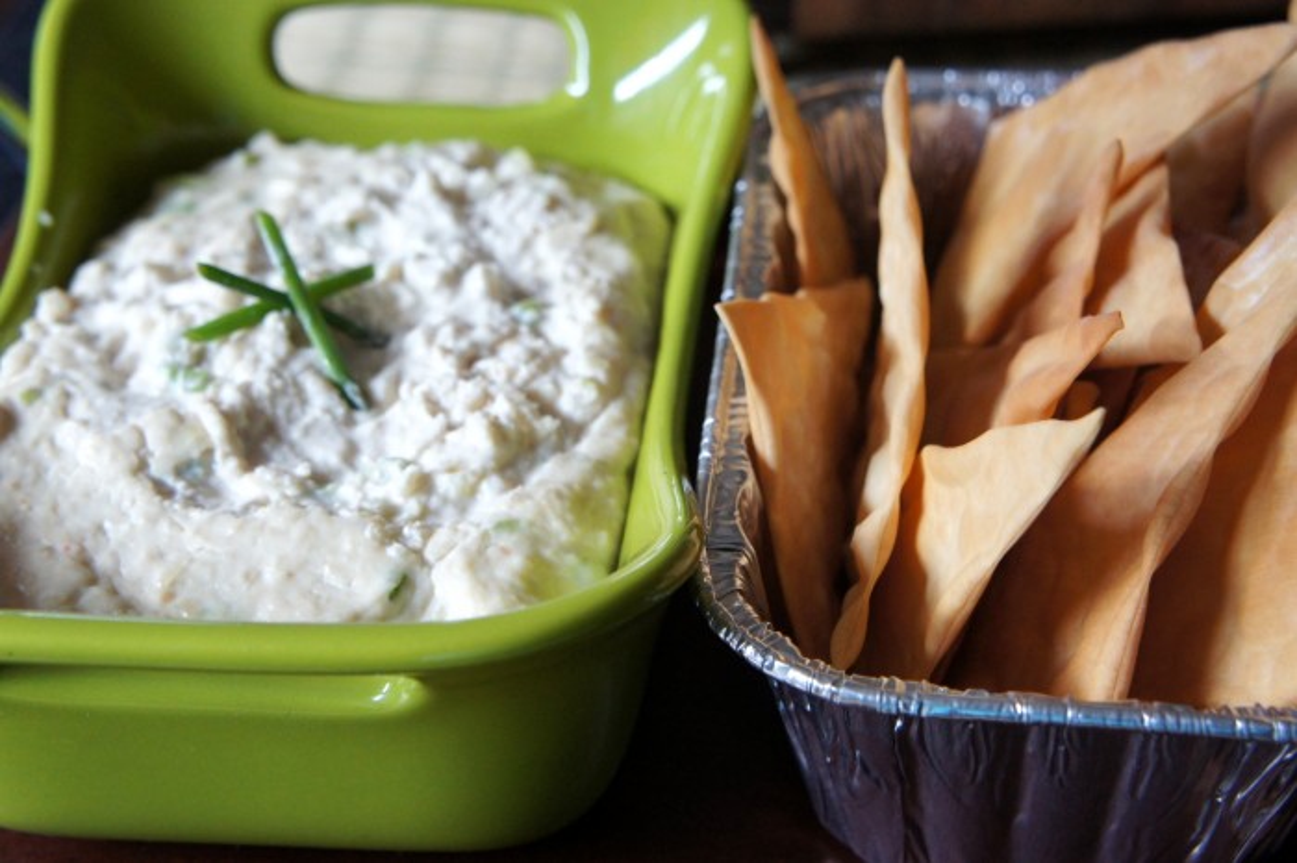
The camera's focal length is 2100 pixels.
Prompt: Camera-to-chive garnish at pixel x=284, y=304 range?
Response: Roughly 37 cm.

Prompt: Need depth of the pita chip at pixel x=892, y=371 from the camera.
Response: 37 cm.

